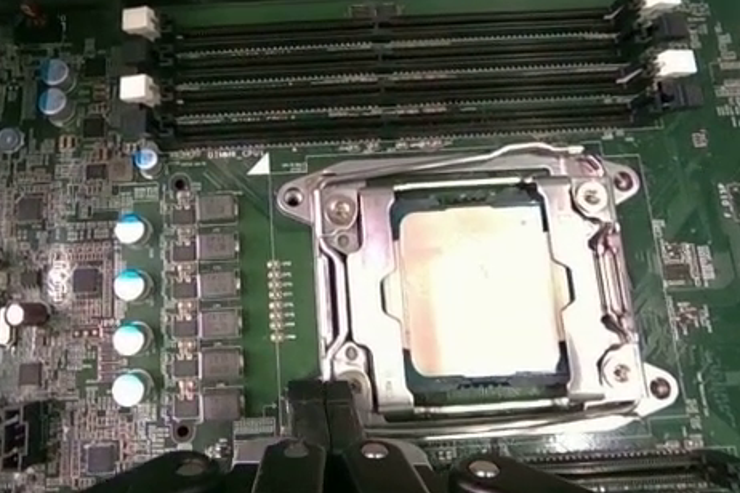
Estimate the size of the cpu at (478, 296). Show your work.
Real size ≈ 4.3 cm
Edge pixels: (473, 207), (484, 376)
Size in pixels = √((484 - 473)² + (376 - 207)²) = 169 px
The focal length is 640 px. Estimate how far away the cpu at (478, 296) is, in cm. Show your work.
Depth = focal length × real size / size in pixels = 640 × 4.3 / 169 = 16.3 cm
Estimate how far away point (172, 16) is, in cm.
19.4
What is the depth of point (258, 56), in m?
0.188
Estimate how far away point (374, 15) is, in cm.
19.2
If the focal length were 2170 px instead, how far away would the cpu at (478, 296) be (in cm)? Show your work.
Depth = focal length × real size / size in pixels = 2170 × 4.3 / 169 = 55.2 cm
